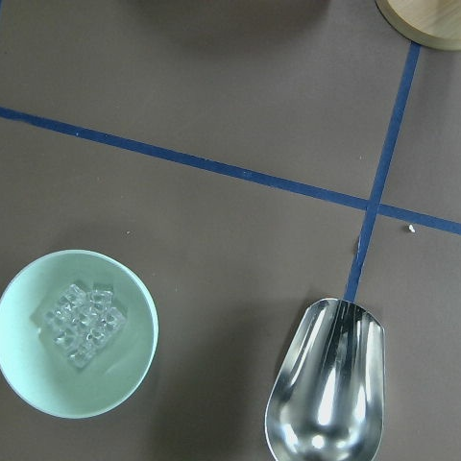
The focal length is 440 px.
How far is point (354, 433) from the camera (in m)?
0.373
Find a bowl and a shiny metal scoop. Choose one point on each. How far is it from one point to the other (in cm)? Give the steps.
Bowl: at (38, 372), depth ≈ 38.8 cm
Shiny metal scoop: at (325, 410), depth ≈ 37.6 cm
Difference across the image ≈ 25.1 cm
Depth difference = 38.8 - 37.6 = 1.2 cm
Straight-line distance = √(difference across the image² + depth difference²) = √(25.1² + 1.2²) = 25.1 cm
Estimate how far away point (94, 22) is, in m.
0.428
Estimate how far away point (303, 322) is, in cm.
39.0
